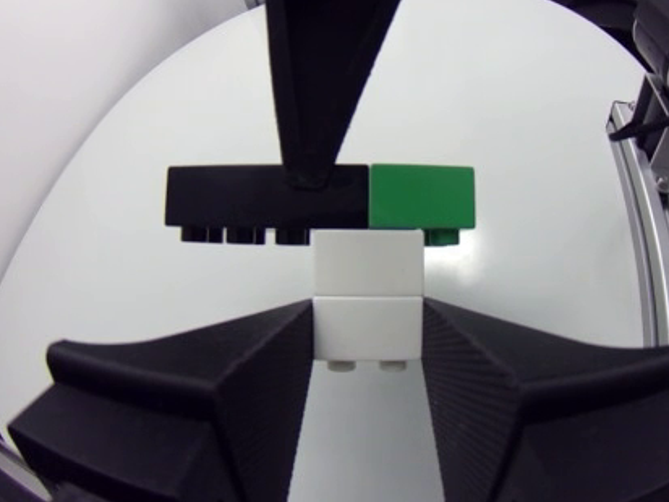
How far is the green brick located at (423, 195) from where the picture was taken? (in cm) Close to 10.5 cm.
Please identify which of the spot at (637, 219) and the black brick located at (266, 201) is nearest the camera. It looks like the black brick located at (266, 201) is nearer.
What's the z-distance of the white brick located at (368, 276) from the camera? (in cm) Depth: 10.5 cm.
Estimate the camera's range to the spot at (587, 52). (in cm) Close to 35.5 cm.
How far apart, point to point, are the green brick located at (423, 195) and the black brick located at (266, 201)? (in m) Looks like 0.047 m.
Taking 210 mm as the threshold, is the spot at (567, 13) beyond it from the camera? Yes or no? yes
